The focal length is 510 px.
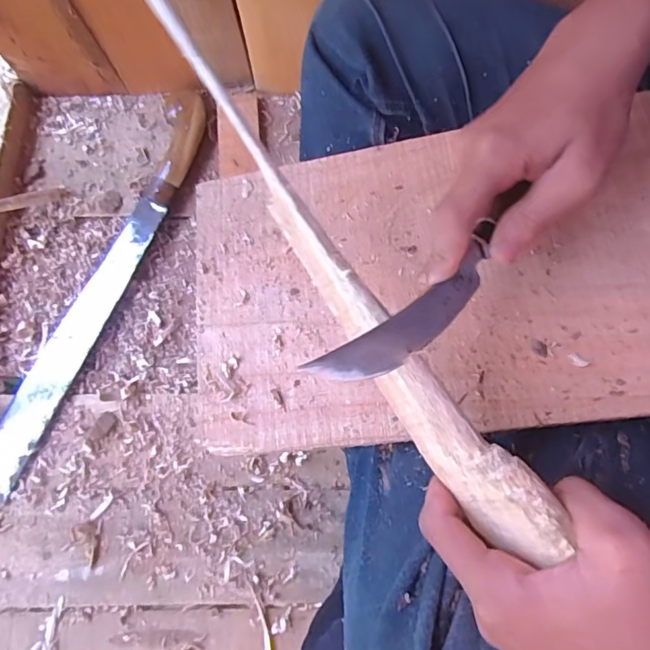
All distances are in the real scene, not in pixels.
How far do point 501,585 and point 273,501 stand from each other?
0.974 feet

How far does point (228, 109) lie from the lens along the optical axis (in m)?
0.244

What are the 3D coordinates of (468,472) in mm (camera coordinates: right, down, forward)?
(66, 66, 246)

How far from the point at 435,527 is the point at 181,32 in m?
0.272

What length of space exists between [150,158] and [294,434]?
0.384 meters

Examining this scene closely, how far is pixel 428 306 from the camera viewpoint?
0.248m

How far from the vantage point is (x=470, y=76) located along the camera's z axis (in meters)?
0.353

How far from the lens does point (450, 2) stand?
36.3 centimetres

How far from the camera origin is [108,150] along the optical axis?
55.9 cm

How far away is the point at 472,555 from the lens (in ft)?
0.805

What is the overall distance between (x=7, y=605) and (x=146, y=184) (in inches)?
15.85

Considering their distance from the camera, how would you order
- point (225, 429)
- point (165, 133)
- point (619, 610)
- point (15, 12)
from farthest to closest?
point (165, 133) > point (15, 12) > point (225, 429) > point (619, 610)

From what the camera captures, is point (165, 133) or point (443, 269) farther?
point (165, 133)

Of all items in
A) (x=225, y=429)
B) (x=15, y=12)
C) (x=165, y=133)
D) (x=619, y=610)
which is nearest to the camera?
(x=619, y=610)

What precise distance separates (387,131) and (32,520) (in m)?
0.459

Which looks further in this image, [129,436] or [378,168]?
[129,436]

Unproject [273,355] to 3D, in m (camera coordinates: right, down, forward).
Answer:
(-0.033, 0.018, 0.345)

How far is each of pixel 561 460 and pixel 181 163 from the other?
0.439 metres

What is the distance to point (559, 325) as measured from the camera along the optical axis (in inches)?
12.11

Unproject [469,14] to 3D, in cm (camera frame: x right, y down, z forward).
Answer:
(11.1, -23.9, 36.1)

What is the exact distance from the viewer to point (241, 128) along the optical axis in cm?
24.4

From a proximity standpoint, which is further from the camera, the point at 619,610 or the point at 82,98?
the point at 82,98

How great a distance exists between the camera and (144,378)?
0.515m
